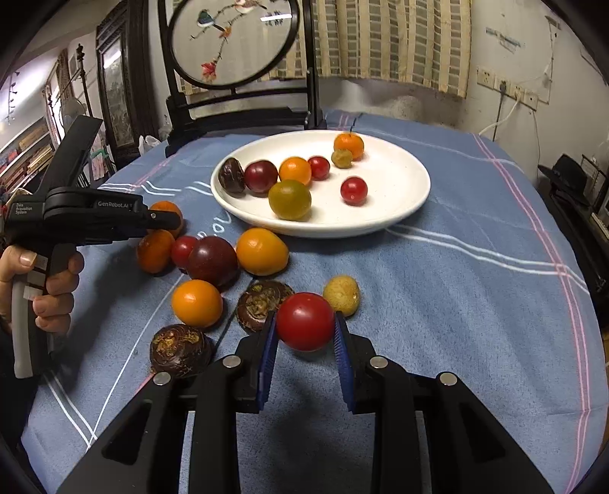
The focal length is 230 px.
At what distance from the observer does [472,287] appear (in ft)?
0.535

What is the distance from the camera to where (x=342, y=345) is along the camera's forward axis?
9.2cm

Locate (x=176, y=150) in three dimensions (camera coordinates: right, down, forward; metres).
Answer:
(-0.319, -0.267, 0.469)

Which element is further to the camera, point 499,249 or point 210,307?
point 499,249

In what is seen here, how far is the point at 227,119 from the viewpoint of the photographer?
434 millimetres

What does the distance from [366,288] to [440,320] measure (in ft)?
0.207

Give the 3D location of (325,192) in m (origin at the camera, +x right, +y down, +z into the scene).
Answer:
(0.022, -0.075, 0.261)

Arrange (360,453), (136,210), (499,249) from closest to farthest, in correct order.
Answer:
(360,453) → (136,210) → (499,249)

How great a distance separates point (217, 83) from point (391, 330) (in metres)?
0.537

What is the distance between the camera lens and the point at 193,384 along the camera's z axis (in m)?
0.068

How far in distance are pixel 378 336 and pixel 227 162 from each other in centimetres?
22.8

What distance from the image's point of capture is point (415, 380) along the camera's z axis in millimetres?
69

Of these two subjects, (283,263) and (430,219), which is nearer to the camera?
(283,263)

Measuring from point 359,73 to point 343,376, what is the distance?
1.056m

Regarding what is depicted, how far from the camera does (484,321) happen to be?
14.0 centimetres

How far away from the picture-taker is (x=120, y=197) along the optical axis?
13.0cm

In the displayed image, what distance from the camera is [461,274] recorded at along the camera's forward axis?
0.174 metres

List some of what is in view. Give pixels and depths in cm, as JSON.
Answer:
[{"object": "plate", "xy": [324, 228], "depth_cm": 17.2}, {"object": "blue striped cloth", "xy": [457, 285], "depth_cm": 16.7}, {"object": "dark plum", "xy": [211, 260], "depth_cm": 16.3}, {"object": "red tomato", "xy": [305, 323], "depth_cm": 10.7}, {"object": "black wooden screen stand", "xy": [244, 114], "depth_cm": 41.9}]
